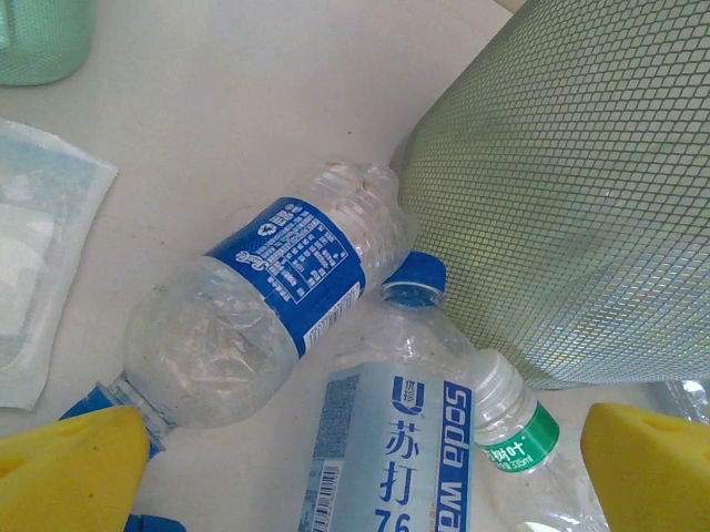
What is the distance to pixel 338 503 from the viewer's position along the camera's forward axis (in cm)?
15.5

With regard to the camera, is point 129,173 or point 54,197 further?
point 129,173

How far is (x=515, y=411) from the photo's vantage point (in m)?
0.214

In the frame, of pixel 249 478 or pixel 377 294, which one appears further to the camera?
pixel 377 294

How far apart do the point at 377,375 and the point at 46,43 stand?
186 millimetres

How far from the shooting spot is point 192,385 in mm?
140

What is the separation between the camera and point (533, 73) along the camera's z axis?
18.8 centimetres

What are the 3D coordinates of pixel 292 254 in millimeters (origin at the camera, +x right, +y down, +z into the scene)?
(-23, -4, 159)

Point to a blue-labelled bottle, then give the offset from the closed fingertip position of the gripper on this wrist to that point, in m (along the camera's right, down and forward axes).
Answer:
(283, 288), offset (-0.027, -0.027, 0.059)

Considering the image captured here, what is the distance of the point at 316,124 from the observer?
267 millimetres

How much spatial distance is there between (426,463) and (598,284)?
3.93 inches

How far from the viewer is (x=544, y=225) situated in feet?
0.610

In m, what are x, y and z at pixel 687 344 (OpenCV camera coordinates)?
(0.135, 0.032, 0.176)

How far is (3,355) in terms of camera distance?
0.495 feet

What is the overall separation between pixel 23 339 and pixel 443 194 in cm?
19.5

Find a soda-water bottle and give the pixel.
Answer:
(411, 433)

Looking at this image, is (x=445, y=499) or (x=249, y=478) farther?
(x=249, y=478)

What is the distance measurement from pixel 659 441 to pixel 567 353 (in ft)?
0.517

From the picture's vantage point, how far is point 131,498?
0.091m
